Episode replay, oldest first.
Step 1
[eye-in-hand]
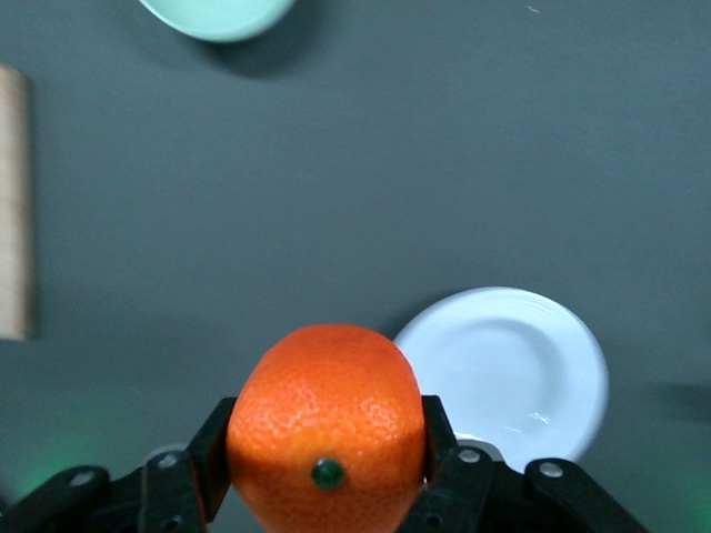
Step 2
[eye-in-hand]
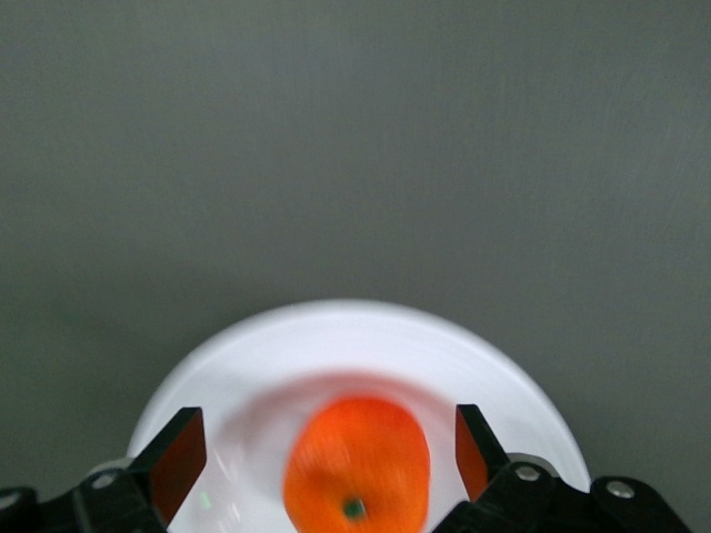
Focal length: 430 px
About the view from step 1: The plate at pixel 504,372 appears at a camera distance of 44.2 cm.
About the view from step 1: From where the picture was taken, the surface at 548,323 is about 41.9 cm away.
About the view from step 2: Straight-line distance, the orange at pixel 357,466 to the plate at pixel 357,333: 5.6 cm.
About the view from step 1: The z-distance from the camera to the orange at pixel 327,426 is 12.9 cm.
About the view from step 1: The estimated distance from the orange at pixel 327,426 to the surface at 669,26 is 46.0 cm.
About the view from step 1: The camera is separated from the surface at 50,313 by 41.2 cm.
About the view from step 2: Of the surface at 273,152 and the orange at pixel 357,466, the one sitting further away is the surface at 273,152.
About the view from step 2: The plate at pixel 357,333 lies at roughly 19.9 cm from the camera.
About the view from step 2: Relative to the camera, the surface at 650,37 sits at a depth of 19.2 cm.
